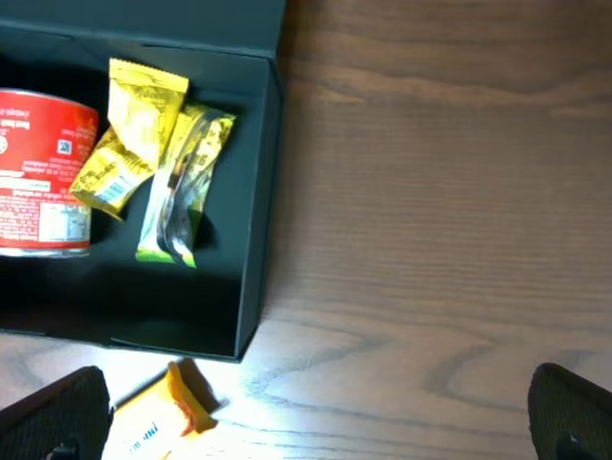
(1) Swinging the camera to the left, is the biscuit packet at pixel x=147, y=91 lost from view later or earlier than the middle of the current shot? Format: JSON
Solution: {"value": "later"}
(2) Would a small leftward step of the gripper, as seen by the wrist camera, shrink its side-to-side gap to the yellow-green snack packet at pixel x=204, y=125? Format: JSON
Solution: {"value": "yes"}
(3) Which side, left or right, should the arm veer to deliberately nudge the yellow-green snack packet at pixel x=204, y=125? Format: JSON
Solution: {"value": "left"}
